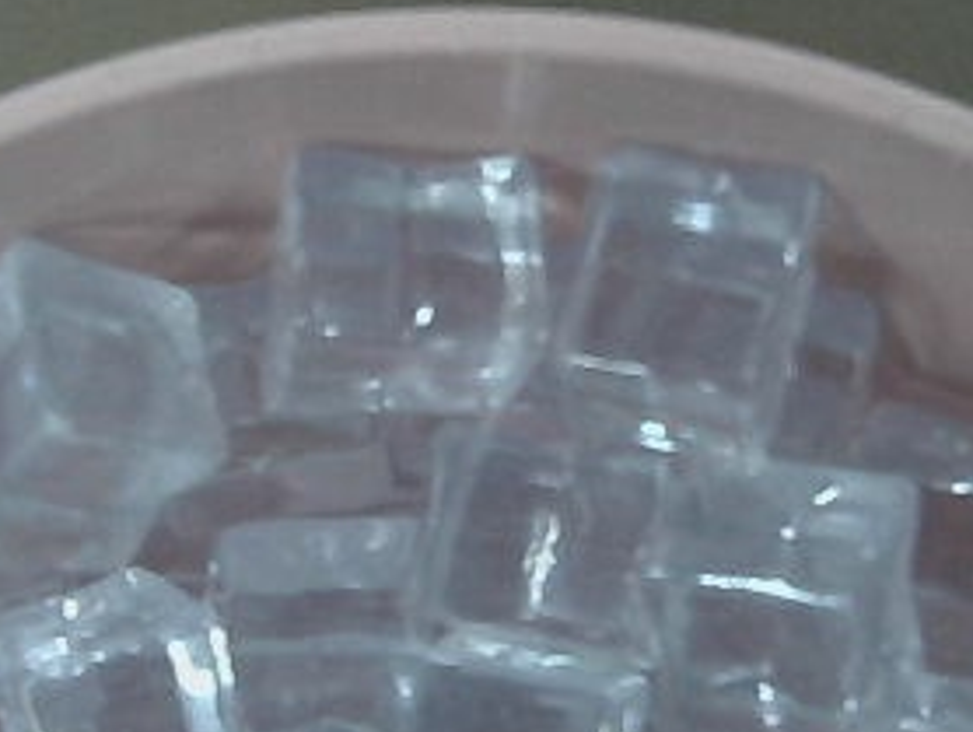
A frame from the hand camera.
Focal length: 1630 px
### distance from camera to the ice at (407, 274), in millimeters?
152

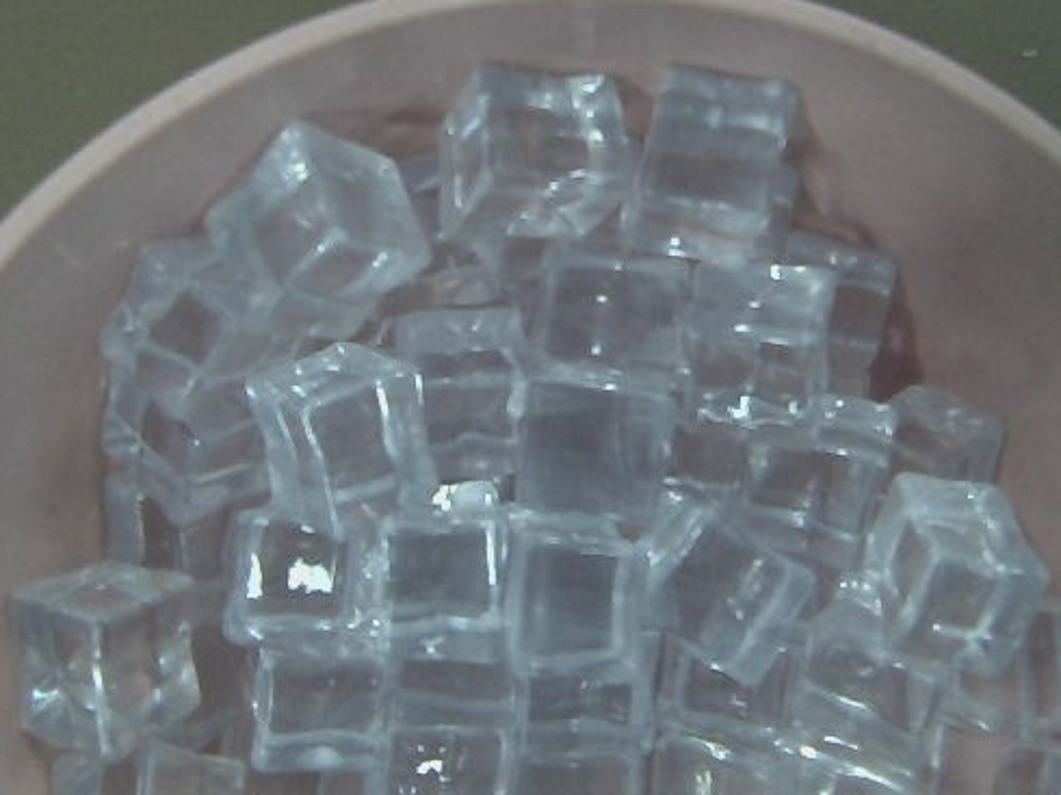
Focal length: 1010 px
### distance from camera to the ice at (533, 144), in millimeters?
151

